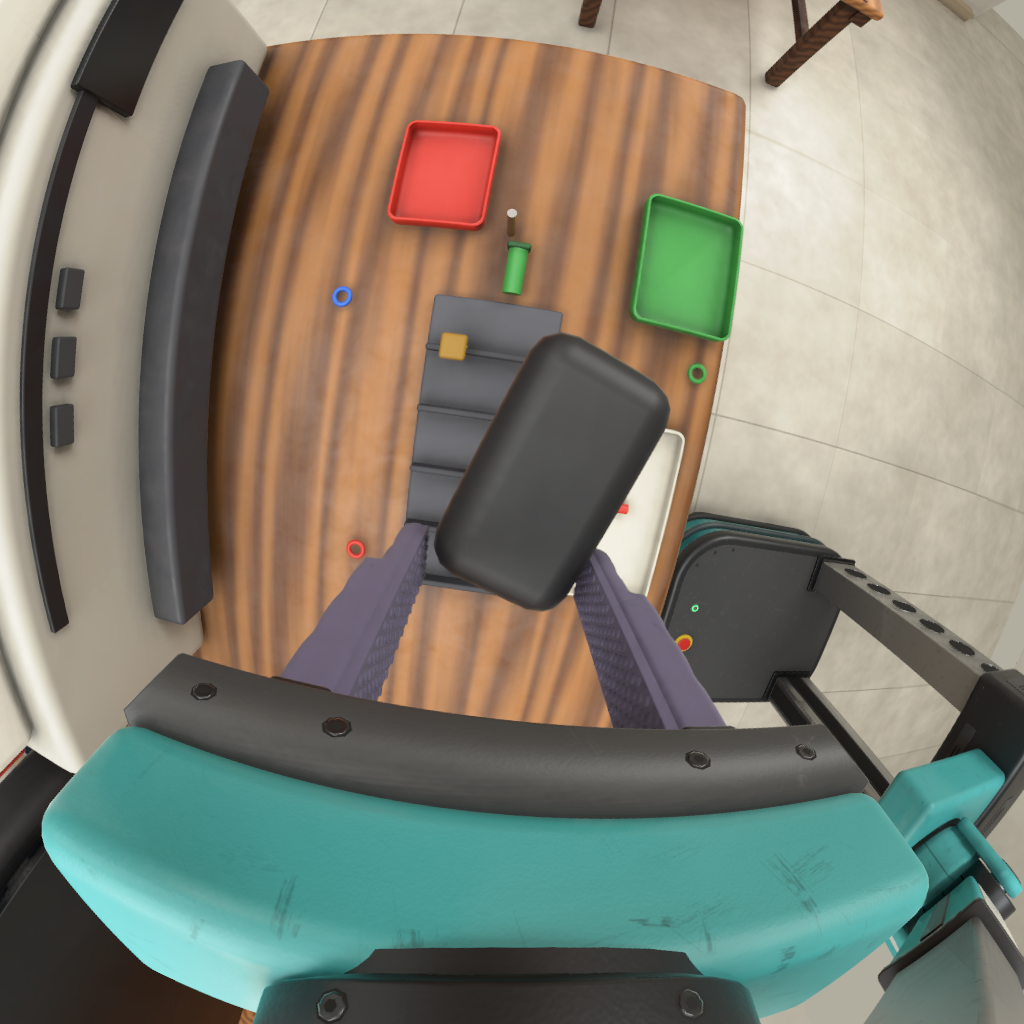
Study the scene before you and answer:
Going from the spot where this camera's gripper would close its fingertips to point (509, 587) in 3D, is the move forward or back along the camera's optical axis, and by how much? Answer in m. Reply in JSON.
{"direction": "back", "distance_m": 0.026}

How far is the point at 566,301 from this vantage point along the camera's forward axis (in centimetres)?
41.4

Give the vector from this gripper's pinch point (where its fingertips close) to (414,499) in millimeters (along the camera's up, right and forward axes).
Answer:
(34, -91, 251)

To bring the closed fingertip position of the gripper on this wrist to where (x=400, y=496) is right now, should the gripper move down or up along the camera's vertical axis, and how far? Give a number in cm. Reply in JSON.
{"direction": "up", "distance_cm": 3.7}

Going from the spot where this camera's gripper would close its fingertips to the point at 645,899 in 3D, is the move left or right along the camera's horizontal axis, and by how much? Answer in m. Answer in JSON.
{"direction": "right", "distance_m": 0.020}

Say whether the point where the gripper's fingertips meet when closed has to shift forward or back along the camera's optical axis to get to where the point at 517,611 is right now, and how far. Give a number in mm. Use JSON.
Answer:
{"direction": "forward", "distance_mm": 293}

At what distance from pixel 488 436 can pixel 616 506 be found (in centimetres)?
5.4

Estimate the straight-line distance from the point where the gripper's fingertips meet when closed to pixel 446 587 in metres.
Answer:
0.270

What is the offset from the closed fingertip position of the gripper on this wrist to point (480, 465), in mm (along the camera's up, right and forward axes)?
(39, -7, -34)

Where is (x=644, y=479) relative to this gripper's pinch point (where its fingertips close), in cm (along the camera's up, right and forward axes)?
(5.4, 13.5, 25.3)

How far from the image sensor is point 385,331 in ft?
1.373

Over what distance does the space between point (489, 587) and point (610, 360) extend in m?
0.097

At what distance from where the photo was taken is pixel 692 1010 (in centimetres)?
2.4

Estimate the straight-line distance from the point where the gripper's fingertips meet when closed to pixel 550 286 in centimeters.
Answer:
31.0

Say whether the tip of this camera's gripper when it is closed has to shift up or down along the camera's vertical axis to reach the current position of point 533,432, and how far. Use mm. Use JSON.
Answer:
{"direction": "up", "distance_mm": 49}

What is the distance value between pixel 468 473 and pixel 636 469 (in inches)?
2.46

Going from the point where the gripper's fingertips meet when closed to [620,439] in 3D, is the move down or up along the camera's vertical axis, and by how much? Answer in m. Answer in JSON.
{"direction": "up", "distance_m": 0.048}

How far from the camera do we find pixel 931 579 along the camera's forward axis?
139.0cm

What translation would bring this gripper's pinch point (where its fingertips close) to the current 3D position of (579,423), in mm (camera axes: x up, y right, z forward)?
(53, 27, -43)

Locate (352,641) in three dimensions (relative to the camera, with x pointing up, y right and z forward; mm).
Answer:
(-31, -38, 107)
